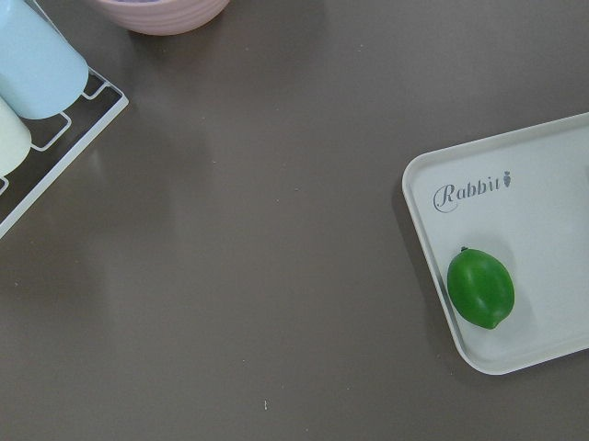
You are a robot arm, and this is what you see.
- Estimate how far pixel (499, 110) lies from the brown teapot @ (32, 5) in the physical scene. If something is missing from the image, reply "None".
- None
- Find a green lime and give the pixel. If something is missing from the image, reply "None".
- (480, 287)
